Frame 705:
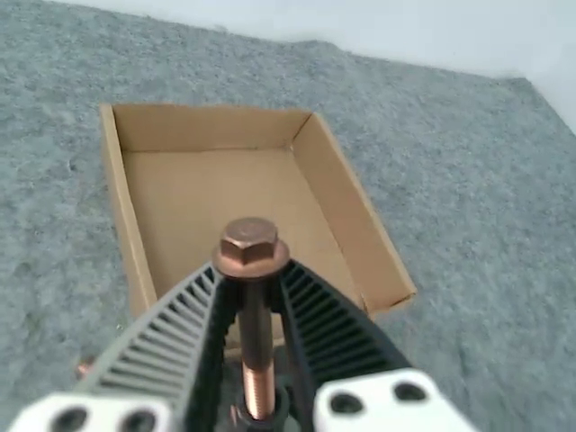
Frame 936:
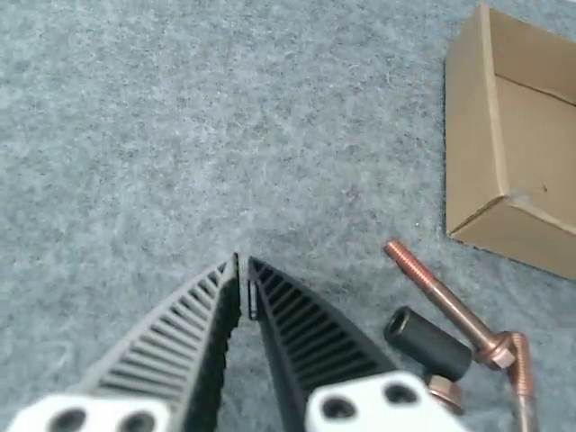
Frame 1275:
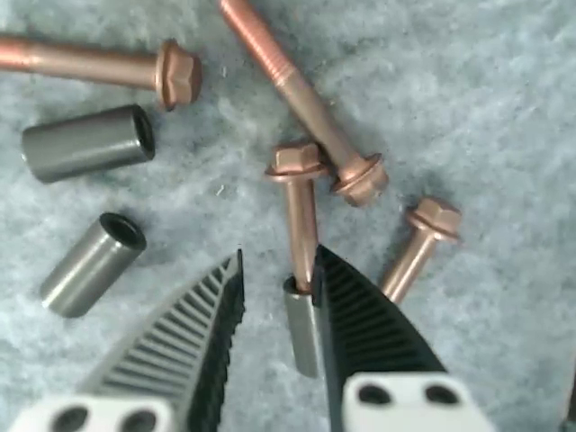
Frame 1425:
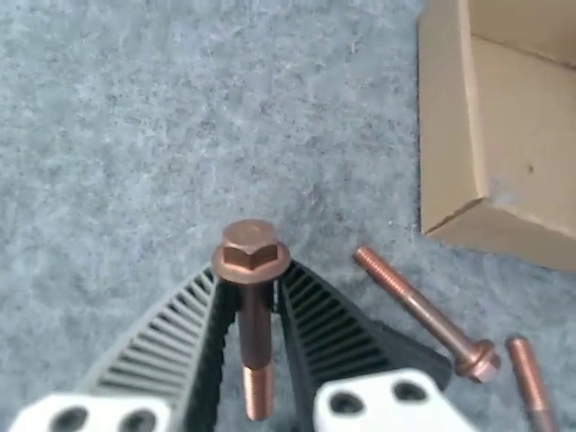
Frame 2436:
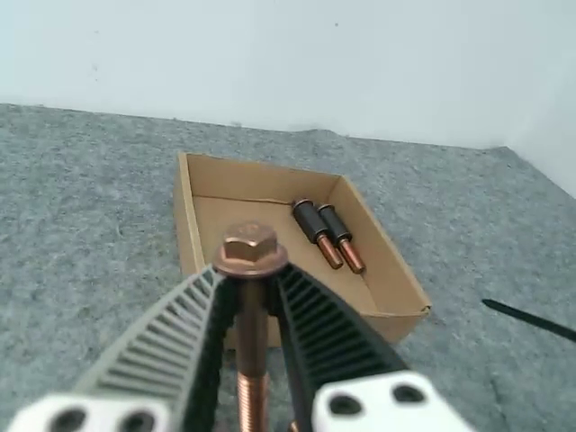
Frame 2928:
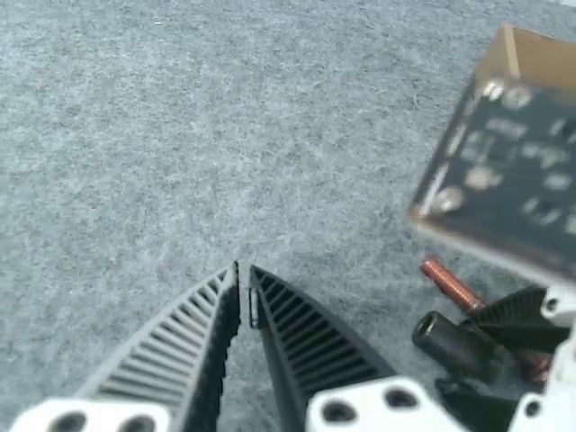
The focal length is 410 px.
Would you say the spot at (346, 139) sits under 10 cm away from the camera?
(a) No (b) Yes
a
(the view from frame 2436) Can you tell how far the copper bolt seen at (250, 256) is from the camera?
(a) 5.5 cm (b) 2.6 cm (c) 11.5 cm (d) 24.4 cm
c
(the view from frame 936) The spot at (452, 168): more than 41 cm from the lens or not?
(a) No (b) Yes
a
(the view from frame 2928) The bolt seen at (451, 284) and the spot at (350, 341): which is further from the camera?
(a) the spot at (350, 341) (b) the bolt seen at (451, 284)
b
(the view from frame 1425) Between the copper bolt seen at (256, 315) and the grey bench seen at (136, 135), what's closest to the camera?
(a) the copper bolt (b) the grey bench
a
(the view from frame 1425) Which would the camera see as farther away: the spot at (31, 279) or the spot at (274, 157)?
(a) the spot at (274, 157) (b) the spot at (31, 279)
a
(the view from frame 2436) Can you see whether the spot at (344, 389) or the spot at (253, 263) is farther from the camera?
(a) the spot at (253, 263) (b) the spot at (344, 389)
a
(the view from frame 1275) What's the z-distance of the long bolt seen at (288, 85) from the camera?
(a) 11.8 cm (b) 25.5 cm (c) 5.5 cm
a
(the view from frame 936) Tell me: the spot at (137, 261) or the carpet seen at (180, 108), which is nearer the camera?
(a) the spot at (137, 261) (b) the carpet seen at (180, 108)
a
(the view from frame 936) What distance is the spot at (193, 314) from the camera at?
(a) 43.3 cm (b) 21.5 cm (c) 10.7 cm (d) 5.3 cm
c
